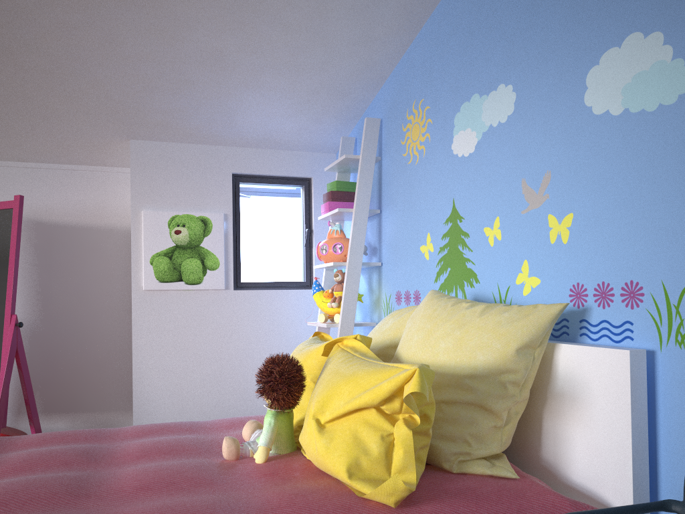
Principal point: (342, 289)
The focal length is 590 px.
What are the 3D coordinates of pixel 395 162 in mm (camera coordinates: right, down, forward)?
(254, -616, 2869)

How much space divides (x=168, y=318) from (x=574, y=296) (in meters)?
2.32

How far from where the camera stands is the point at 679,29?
137 centimetres

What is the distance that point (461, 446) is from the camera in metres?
1.60

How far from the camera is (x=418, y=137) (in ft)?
8.63

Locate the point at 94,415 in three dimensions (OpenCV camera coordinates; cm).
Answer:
(-148, 75, 354)

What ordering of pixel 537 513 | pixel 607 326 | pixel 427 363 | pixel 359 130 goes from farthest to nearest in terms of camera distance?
pixel 359 130 → pixel 427 363 → pixel 607 326 → pixel 537 513

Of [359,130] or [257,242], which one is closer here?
[359,130]

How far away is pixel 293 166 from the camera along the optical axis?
11.8ft

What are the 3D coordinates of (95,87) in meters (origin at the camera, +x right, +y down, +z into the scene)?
(-1.16, -0.95, 2.79)

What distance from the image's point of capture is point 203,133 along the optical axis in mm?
3296

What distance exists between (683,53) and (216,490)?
153 cm

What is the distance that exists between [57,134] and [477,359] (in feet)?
8.67

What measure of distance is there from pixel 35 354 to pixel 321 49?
236cm

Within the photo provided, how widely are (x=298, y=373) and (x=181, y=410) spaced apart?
1.79 m

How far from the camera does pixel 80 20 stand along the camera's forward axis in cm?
235

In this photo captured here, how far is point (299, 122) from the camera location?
3.27 meters

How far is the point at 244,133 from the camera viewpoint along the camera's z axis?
3.34 metres

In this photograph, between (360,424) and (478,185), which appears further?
(478,185)

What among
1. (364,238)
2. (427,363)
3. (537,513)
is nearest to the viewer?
(537,513)

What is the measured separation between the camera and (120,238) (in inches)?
142

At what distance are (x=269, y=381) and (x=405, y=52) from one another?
5.81 feet

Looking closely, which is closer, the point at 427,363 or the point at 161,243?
the point at 427,363
